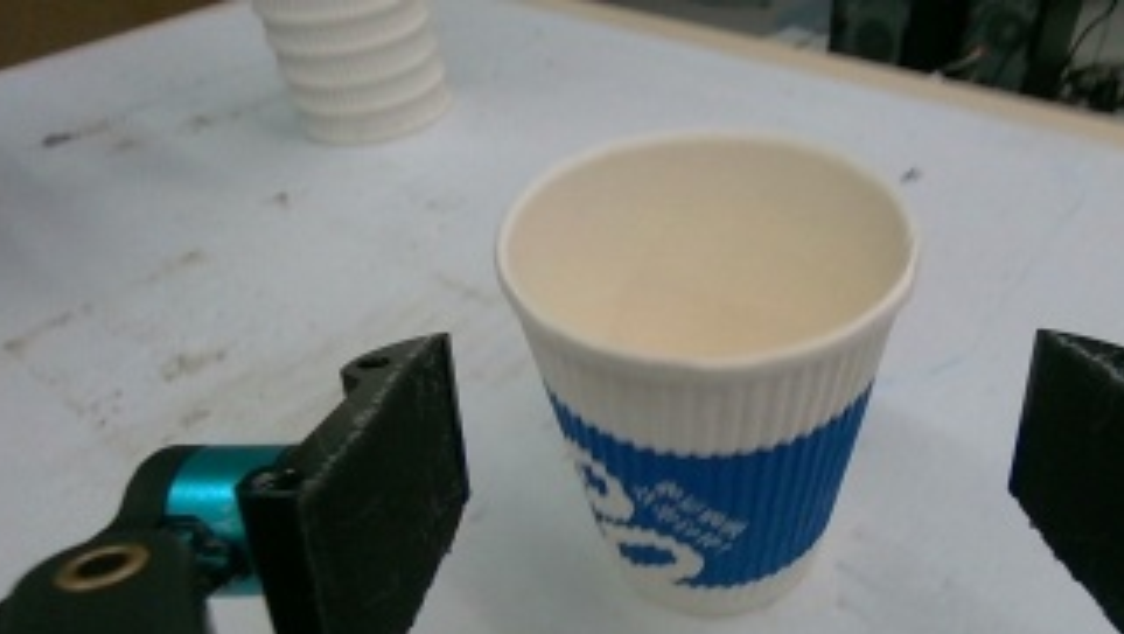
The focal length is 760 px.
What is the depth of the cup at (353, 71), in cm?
35.4
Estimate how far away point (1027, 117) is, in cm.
36.3
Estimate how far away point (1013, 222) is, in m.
0.301
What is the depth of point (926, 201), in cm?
31.4
